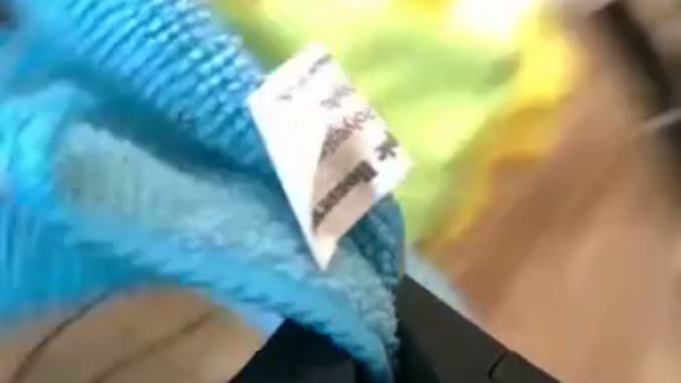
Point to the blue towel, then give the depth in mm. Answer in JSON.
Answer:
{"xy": [367, 319], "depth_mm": 82}

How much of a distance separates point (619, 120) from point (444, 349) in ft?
1.89

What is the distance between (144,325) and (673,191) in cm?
52.3

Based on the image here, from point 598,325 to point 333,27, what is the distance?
0.29 m

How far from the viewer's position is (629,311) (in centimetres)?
50.7

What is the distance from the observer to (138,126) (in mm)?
88

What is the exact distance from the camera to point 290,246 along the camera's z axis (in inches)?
3.35

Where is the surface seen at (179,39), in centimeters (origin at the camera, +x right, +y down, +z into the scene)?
(-2.2, -2.0, 8.6)

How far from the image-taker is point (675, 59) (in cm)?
67.5

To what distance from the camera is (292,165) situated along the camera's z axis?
3.36 inches

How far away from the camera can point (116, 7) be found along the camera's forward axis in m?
0.09

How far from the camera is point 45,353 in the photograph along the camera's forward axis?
248mm

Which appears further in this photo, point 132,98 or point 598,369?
point 598,369

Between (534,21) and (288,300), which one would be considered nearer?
(288,300)

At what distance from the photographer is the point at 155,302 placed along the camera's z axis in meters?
0.28

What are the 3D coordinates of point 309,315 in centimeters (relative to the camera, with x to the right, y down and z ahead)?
(-0.4, 1.5, 7.9)

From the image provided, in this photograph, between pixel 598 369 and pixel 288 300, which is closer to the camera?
pixel 288 300

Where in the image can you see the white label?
[329,150]

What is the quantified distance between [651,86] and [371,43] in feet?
1.43
